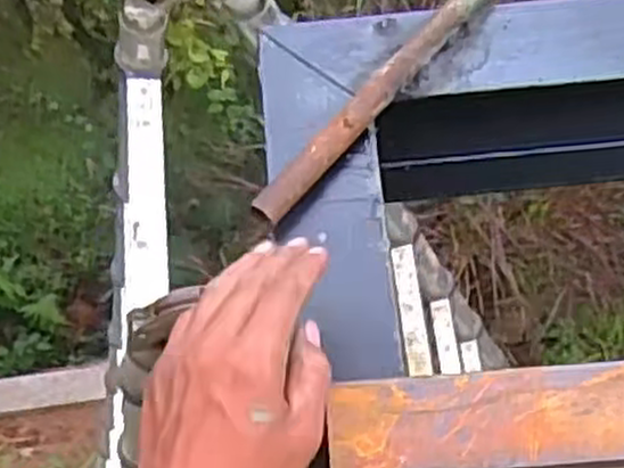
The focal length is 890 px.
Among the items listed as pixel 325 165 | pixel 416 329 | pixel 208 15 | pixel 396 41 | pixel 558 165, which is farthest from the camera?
pixel 416 329

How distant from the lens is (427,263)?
165.9 centimetres

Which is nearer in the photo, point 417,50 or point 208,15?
point 417,50

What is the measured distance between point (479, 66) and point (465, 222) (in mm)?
1915

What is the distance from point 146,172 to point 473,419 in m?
0.603

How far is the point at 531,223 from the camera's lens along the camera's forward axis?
8.536ft

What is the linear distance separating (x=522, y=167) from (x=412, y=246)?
67.4 centimetres

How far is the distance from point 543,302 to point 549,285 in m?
0.061

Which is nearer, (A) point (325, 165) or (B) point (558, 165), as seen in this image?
(A) point (325, 165)

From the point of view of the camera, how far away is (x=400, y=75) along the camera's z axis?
616mm

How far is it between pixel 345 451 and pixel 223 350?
113mm

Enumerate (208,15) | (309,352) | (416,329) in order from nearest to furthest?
(309,352) < (208,15) < (416,329)

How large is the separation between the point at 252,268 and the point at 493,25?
0.960 ft

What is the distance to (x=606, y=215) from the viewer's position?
7.984ft

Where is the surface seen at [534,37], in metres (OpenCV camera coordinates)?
(0.161, -0.142, 0.642)

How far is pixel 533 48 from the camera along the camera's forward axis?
63.7cm

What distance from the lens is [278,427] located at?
16.65 inches

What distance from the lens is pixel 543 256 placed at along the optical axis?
2.589 meters

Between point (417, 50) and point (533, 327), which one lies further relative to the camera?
point (533, 327)

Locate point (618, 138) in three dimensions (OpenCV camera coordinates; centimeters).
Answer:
(30.8, -9.6, 88.4)

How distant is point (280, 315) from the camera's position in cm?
43.6

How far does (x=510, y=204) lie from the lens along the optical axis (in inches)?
105.57

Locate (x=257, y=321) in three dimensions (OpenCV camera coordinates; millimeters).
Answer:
(-26, 43, 434)
